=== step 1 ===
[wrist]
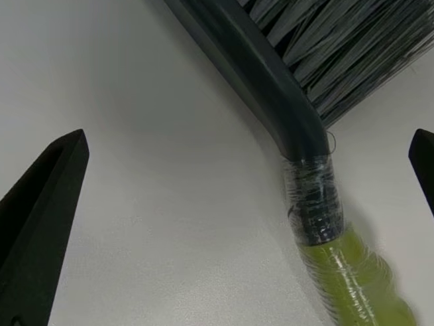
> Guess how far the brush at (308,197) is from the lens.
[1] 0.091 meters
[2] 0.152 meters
2
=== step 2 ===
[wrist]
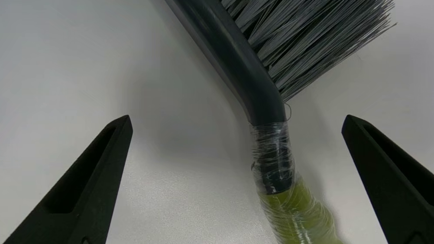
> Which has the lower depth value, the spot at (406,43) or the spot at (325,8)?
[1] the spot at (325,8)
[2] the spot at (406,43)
1
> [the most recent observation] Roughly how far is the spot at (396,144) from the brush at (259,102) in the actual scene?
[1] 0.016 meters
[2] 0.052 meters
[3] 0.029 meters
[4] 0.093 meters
2
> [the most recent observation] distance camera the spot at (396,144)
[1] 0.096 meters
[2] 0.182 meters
1
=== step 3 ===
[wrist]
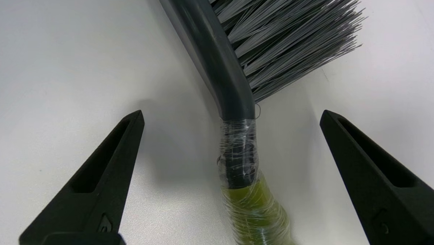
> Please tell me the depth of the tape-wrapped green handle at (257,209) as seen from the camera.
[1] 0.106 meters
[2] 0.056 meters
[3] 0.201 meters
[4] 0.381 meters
1
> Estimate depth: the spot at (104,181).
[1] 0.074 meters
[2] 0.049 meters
1
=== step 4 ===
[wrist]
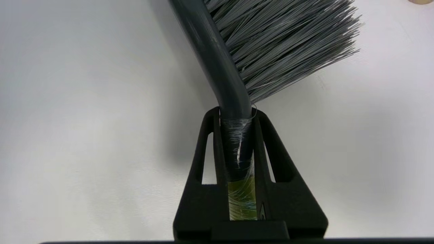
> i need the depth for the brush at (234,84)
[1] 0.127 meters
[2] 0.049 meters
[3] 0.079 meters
1
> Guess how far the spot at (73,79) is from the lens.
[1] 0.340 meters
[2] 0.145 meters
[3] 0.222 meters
2
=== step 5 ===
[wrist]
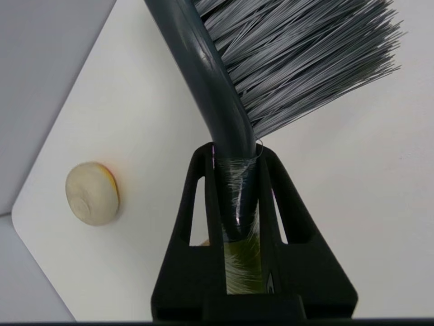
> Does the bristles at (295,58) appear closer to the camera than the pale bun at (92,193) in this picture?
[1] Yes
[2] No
1
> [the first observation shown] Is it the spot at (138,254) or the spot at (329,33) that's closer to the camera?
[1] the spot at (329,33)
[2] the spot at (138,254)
1
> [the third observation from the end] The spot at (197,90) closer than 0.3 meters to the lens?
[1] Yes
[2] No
1
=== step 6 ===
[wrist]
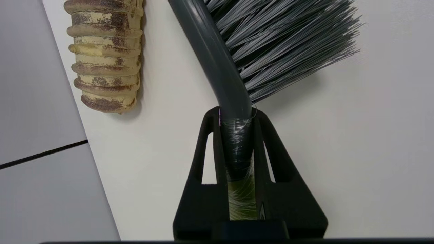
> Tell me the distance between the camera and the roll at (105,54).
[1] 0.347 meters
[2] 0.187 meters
2
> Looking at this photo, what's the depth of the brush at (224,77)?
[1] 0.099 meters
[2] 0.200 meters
1
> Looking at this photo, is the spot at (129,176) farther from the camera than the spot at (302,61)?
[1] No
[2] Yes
2
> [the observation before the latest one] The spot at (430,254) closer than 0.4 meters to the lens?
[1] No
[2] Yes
2
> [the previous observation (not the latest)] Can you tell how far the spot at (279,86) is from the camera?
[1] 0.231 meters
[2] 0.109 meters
2
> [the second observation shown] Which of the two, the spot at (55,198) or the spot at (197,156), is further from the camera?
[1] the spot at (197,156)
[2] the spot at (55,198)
1
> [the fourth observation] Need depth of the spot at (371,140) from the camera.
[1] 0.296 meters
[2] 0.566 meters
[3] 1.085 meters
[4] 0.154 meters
4
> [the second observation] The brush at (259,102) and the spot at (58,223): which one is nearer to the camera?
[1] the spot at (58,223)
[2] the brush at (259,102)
1
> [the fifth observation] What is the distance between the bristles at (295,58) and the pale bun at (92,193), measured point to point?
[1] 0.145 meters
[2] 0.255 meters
2
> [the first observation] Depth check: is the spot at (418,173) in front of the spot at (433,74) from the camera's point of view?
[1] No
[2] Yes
2
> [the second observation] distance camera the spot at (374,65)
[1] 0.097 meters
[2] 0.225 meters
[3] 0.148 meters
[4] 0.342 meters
3
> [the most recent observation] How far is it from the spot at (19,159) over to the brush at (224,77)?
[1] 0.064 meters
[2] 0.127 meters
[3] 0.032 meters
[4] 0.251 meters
4
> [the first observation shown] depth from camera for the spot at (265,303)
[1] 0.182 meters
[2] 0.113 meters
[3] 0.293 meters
1
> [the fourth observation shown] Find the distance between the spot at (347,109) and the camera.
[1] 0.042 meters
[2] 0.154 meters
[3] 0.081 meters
2
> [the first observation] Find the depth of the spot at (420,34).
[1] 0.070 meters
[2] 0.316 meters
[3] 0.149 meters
3
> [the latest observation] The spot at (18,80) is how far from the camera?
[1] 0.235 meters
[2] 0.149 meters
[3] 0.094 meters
1
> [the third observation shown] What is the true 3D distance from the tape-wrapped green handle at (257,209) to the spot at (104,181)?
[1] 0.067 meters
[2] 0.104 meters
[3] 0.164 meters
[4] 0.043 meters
1
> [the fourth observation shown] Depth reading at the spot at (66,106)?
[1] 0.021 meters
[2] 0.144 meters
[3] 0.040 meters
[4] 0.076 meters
2
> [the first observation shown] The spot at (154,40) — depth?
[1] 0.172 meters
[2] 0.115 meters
1
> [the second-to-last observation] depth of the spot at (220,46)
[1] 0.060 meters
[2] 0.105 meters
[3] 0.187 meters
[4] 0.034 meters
2
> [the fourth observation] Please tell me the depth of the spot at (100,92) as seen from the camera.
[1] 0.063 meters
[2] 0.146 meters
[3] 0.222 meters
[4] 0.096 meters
2
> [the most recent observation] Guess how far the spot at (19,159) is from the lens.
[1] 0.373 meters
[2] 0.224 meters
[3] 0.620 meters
2
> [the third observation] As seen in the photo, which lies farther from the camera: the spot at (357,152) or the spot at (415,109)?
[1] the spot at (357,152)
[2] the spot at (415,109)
2
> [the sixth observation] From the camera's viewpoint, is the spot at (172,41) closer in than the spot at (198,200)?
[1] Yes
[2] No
2
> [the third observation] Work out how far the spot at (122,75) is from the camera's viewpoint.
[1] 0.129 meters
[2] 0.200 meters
1
